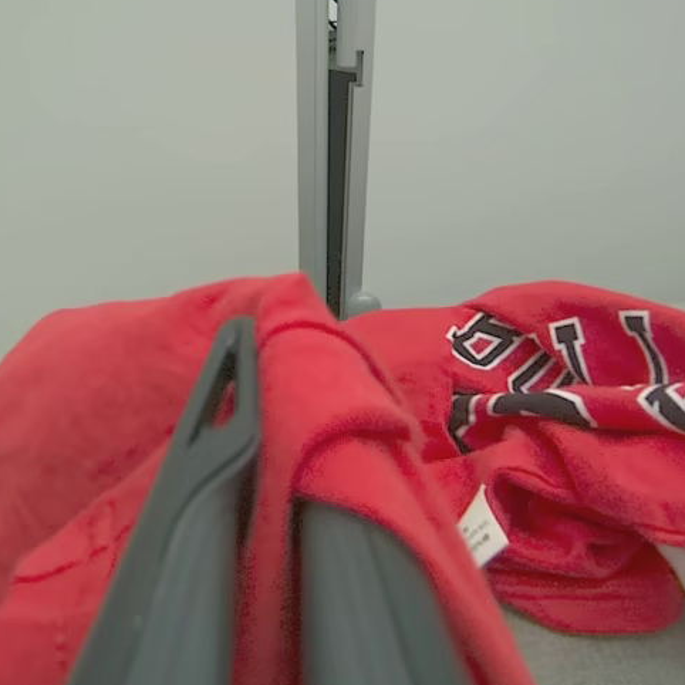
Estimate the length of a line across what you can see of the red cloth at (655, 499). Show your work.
Actual span ≈ 12.1 cm
Opposite edges: (613, 293), (679, 615)
Span in the image = sqrt((679 - 613)^2 + (615 - 293)^2) = 329 px
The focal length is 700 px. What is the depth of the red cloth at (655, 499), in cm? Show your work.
Depth = focal length * actual span / span in the image = 700 * 12.1 / 329 = 25.7 cm
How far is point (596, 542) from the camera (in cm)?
24.1
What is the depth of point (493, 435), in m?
0.291
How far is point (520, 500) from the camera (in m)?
0.253
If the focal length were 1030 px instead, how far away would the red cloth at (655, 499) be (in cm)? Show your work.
Depth = focal length * actual span / span in the image = 1030 * 12.1 / 329 = 37.9 cm
